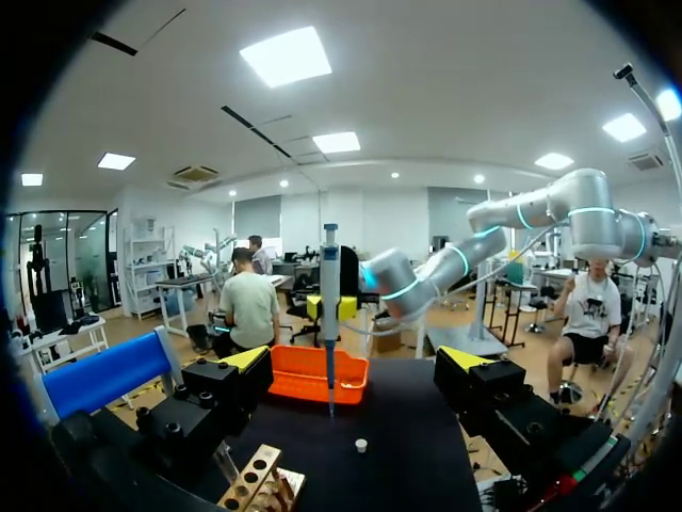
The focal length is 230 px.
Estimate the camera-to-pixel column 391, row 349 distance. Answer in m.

Approx. 2.39m.

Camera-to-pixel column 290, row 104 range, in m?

Approx. 1.83m.

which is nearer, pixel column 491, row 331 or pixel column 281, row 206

Pixel column 491, row 331.

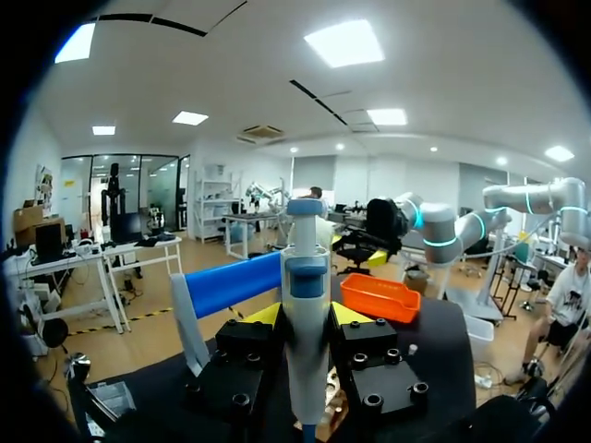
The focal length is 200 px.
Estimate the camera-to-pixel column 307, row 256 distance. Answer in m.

Approx. 0.09m.

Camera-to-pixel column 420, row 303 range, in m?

Approx. 0.67m.

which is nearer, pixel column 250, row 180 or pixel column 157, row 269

Pixel column 157, row 269.

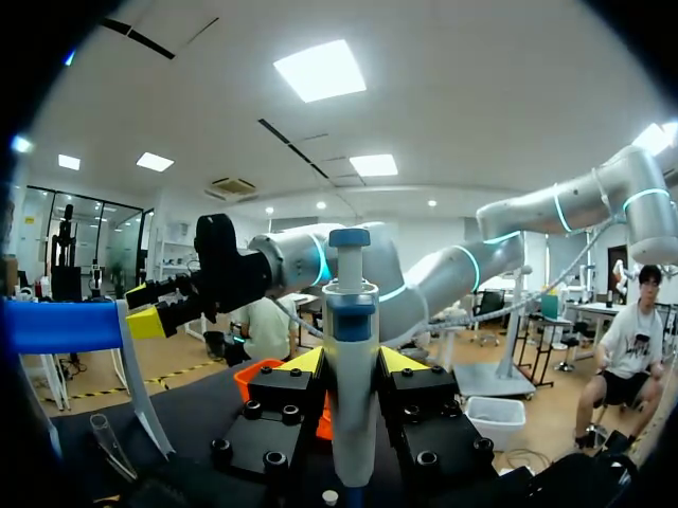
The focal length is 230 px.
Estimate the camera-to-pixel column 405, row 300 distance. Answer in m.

Approx. 0.28m.

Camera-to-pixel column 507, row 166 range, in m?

Approx. 2.36m.

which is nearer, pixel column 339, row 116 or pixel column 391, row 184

Pixel column 339, row 116.

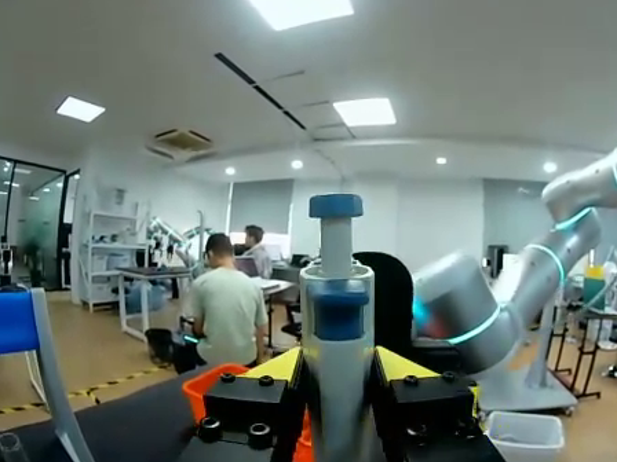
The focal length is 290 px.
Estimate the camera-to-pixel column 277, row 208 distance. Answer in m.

Approx. 6.00m.

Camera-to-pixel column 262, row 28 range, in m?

Approx. 1.73m.

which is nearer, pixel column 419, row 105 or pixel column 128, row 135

Pixel column 419, row 105.

